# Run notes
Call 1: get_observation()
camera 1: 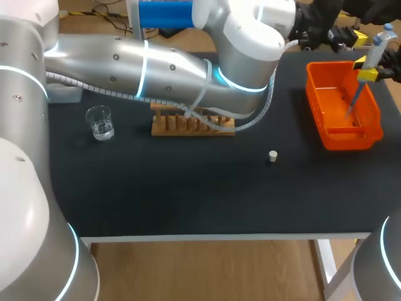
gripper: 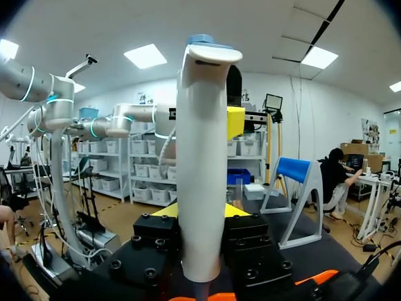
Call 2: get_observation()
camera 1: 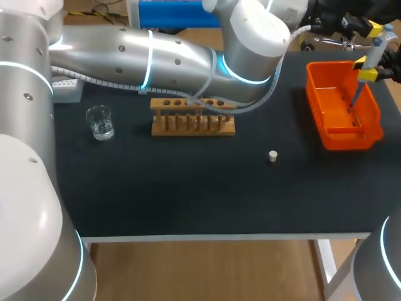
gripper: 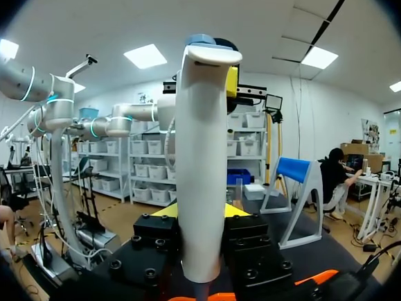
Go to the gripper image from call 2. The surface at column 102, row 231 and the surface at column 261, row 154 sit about 2.5 m from each other.
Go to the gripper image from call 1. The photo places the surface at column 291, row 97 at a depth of 2.4 m.
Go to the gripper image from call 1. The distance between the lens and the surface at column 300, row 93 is 2.4 m.
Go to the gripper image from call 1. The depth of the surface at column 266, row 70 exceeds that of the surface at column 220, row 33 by 0.9 m.
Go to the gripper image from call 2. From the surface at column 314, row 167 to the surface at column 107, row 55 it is 2.9 m.
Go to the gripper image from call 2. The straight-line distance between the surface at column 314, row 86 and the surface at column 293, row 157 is 1.8 m.
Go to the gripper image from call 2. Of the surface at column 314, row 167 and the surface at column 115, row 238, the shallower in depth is the surface at column 314, row 167.
